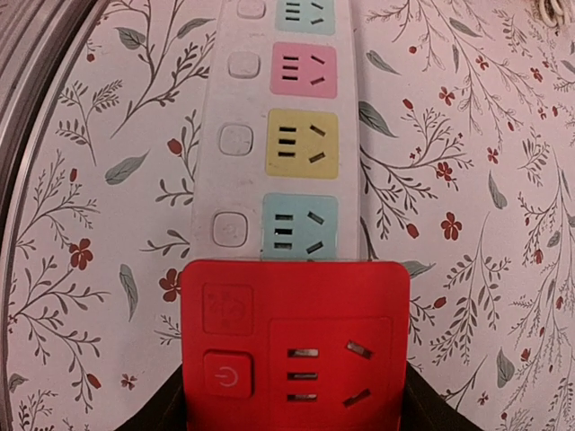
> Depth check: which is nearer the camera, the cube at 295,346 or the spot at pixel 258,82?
The cube at 295,346.
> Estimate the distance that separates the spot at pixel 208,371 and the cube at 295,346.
About 2.3 cm.
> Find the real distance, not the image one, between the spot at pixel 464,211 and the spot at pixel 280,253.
About 12.7 cm.
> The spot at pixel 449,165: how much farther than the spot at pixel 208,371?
About 11.2 cm.
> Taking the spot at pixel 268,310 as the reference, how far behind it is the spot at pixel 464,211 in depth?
About 10.6 cm.
